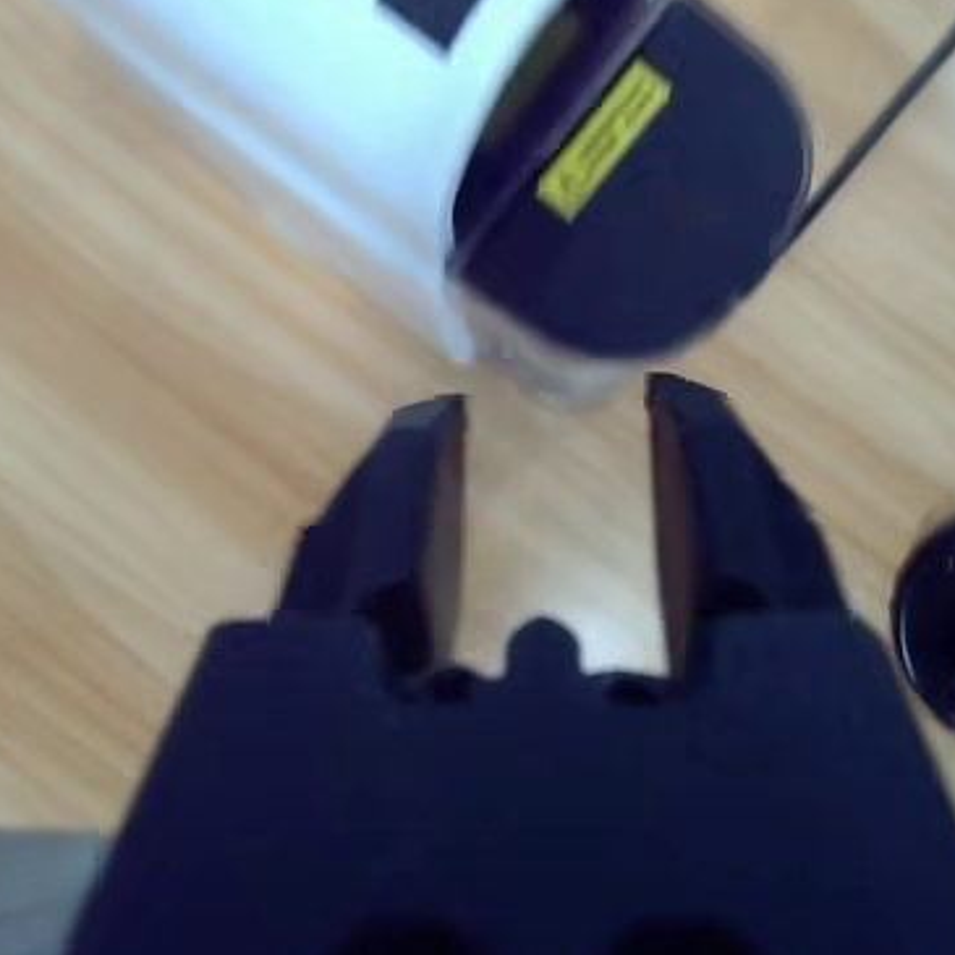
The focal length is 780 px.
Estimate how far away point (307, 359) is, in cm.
37.4
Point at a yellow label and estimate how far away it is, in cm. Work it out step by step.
Location: (626, 113)
Edge pixels: (550, 208), (657, 73)
Span in pixels = √((657 - 550)² + (208 - 73)²) = 172 px
Physical span ≈ 4.9 cm
Depth = focal length × physical span / span in pixels = 780 × 4.9 / 172 = 22.2 cm
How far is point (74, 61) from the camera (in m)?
0.380
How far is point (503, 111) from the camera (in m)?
0.210
